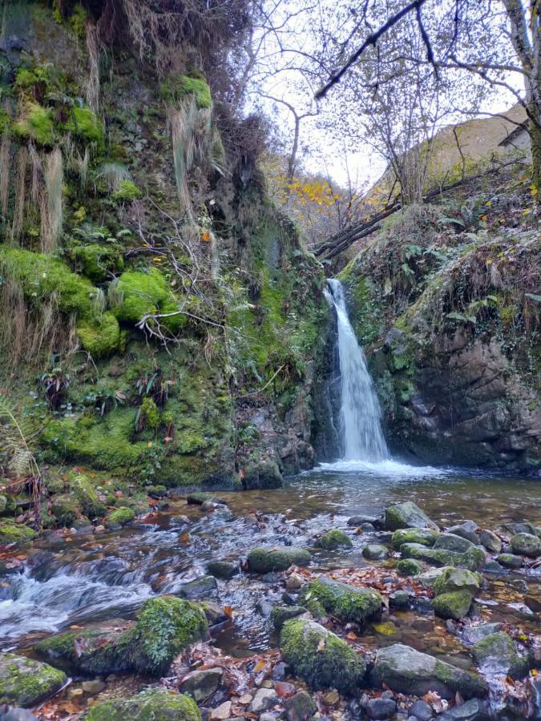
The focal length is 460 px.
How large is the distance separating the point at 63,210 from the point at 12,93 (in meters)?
1.81

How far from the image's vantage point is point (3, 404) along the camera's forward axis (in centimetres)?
509

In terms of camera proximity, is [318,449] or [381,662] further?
[318,449]

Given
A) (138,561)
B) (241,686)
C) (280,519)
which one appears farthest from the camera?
(280,519)

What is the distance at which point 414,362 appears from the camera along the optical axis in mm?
9922

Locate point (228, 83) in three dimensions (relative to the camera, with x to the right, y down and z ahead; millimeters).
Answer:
(-941, -6134, 10086)

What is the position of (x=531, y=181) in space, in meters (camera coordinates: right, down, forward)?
(6.56, -4.50, 11.44)

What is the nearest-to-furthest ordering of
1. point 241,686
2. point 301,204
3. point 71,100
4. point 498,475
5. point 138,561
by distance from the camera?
point 241,686, point 138,561, point 71,100, point 498,475, point 301,204

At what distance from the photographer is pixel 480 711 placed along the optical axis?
209cm

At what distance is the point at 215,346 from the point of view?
22.9ft

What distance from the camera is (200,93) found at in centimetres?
827

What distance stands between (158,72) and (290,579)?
8.45 m

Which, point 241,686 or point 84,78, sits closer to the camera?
point 241,686

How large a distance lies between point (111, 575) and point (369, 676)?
2245 millimetres

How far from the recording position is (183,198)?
7711 mm

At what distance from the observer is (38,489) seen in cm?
474

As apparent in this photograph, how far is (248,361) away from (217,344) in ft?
4.76

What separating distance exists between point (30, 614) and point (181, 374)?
3.81m

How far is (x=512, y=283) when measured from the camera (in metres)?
9.14

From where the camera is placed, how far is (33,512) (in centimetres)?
458

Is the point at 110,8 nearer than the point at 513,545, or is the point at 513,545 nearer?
the point at 513,545

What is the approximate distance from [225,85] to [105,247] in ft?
18.6

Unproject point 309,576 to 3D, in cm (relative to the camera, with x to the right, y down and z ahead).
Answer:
(30, 165, 349)
